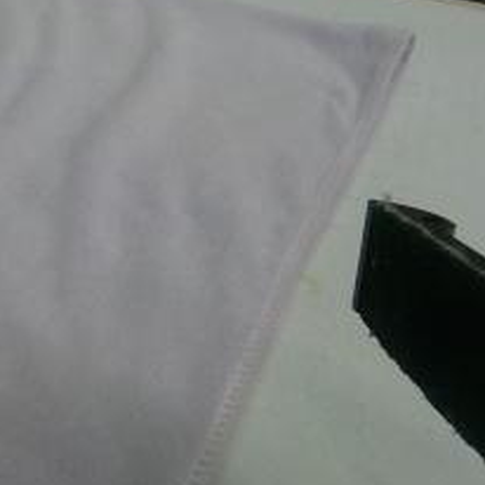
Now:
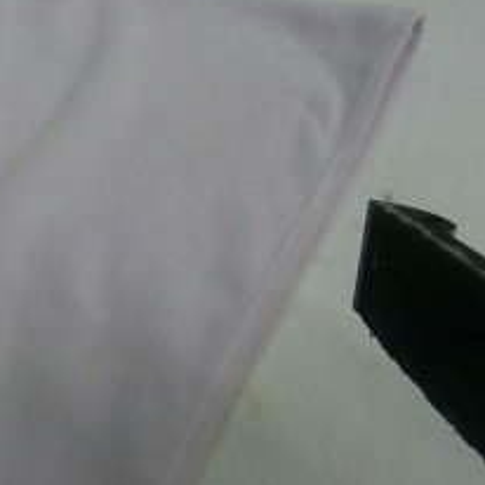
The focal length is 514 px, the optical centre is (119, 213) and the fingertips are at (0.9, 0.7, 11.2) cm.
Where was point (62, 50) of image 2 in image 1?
[121, 43]
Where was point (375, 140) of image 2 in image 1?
[384, 119]
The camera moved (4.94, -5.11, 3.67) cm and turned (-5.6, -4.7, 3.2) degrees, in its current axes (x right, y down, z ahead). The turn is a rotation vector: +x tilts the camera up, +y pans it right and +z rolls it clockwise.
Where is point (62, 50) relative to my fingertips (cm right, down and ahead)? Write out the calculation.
Same point in image 1: (121, 43)
Lens distortion: small
Corrected for the turn = (121, 43) rotated by (5.6, 4.7, -3.2) degrees = (153, -16)
Disparity in x = 153 - 62 = 91 px
Pixels from centre = 153 - 119 = 34 px
Depth = (focal length × move right - pixels from centre × move ahead) / disparity = (514 × 4.94 - 34 × 3.67) / 91 = (2539.16 - 124.78) / 91 = 2414.38 / 91 = 26.5 cm
Right of the camera = (x - centre x) × depth / focal length = (62 - 119) × 26.5 / 514 = -2.9 cm
Down from the camera = (y - centre y) × depth / focal length = (50 - 213) × 26.5 / 514 = -8.4 cm
From the fingertips = (right, down, depth) - fingertips = (-2.9, -8.4, 26.5) - (0.9, 0.7, 11.2) = (-3.8, -9.1, 15.3) cm
Between the fingers? no
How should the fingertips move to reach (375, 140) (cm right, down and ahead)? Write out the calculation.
Same point in image 1: (384, 119)
Lens distortion: small
Corrected for the turn = (384, 119) rotated by (5.6, 4.7, -3.2) degrees = (440, 43)
Disparity in y = 43 - 140 = -97 px
Pixels from centre = 43 - 213 = -170 px
Depth = (focal length × move down - pixels from centre × move ahead) / disparity = (514 × (-5.11) - (-170) × 3.67) / (-97) = (-2626.54 - (-623.9)) / (-97) = -2002.64 / (-97) = 20.6 cm
Right of the camera = (x - centre x) × depth / focal length = (375 - 119) × 20.6 / 514 = 10.3 cm
Down from the camera = (y - centre y) × depth / focal length = (140 - 213) × 20.6 / 514 = -2.9 cm
From the fingertips = (right, down, depth) - fingertips = (10.3, -2.9, 20.6) - (0.9, 0.7, 11.2) = (9.4, -3.6, 9.4) cm
Between the fingers? no
